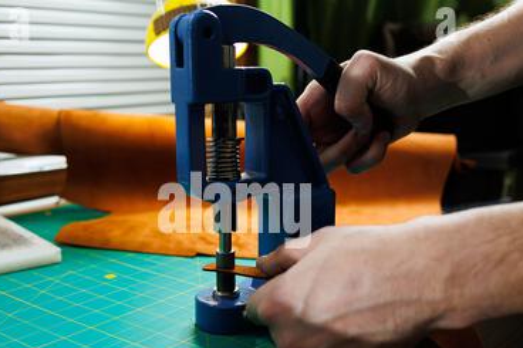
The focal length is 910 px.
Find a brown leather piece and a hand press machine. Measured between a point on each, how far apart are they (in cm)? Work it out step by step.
Brown leather piece: pixel (356, 202), depth ~ 128.6 cm
Hand press machine: pixel (263, 134), depth ~ 80.3 cm
Gap in the image plane ~ 15.4 cm
Depth gap = 128.6 - 80.3 = 48.3 cm
Total distance = sqrt(gap in the image plane**2 + depth gap**2) = sqrt(15.4**2 + 48.3**2) = 50.7 cm
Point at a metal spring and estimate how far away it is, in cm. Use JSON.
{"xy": [223, 159], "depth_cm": 77.7}
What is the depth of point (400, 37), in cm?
139.9
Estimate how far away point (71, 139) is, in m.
1.254
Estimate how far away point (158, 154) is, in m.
1.244
